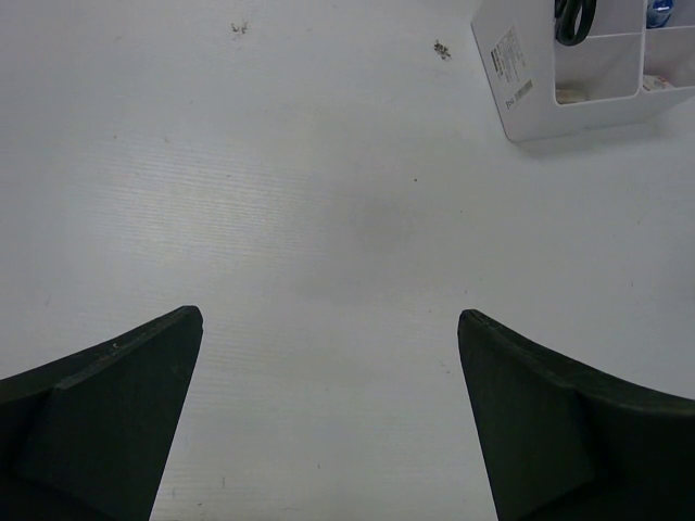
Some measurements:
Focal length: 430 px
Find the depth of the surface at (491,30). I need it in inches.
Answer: 16.0
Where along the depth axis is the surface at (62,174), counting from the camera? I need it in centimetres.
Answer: 33.1
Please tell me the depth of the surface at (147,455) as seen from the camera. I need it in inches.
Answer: 4.3
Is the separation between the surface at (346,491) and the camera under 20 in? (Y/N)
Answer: Y
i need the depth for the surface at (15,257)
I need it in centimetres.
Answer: 31.3
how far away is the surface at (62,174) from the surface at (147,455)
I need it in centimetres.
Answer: 30.4
